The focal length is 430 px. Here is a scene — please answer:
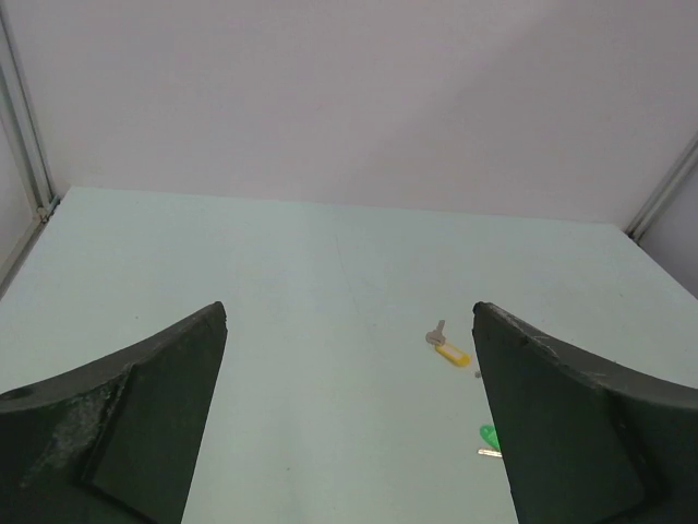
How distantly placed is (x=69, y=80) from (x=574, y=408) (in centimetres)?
70.7

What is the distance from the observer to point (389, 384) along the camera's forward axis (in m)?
0.503

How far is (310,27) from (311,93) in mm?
90

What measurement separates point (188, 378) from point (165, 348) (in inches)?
0.64

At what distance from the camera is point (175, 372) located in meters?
0.108

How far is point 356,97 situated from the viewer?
664mm

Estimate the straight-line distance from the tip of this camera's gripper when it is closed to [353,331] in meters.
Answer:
0.413

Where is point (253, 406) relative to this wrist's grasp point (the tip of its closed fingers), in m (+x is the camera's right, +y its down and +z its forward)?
(-0.102, 0.130, 0.296)

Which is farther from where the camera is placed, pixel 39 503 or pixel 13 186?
pixel 13 186

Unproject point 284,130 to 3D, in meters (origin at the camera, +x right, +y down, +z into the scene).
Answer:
(-0.109, -0.214, 0.675)

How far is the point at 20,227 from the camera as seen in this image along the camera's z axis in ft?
1.970

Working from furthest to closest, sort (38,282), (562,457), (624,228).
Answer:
1. (624,228)
2. (38,282)
3. (562,457)

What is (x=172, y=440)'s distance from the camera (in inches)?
4.21

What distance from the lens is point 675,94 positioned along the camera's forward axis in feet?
2.542

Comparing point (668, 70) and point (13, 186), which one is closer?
point (13, 186)

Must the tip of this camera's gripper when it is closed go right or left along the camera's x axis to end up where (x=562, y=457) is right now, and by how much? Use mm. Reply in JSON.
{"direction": "right", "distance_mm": 46}

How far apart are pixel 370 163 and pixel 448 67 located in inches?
7.69

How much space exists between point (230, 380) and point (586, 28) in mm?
735

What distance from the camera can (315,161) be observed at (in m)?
0.721

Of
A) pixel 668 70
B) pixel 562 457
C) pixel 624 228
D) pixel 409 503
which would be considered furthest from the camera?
pixel 624 228

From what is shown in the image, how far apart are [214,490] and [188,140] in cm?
50.1

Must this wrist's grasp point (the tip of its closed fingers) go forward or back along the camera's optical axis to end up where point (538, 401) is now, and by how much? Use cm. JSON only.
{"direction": "back", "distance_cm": 4.9}

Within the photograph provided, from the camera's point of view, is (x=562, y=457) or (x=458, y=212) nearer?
(x=562, y=457)

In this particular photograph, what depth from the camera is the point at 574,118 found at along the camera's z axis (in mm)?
765

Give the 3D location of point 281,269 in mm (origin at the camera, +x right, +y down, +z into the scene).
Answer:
(-103, 6, 619)

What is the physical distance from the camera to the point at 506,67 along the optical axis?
68.0 centimetres

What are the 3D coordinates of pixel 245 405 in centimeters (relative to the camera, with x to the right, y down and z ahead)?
(-11.2, 14.7, 44.4)
